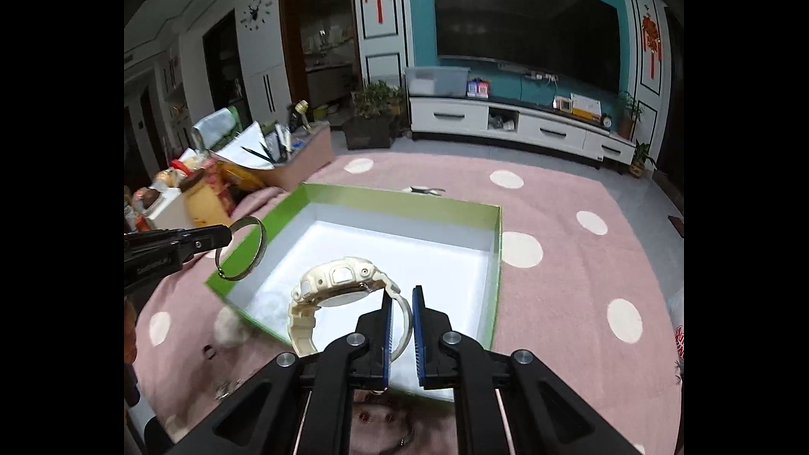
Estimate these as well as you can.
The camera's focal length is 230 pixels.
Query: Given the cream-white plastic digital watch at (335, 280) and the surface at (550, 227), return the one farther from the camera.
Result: surface at (550, 227)
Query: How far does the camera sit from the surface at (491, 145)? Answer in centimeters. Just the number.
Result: 170.4
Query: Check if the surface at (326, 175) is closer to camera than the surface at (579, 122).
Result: Yes.
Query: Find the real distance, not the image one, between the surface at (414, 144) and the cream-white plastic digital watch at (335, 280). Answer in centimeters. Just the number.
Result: 182.3
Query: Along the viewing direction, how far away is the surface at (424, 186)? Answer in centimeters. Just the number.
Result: 42.7
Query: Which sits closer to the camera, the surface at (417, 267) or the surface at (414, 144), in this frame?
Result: surface at (417, 267)
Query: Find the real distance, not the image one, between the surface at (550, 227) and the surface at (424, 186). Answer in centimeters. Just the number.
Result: 23.5
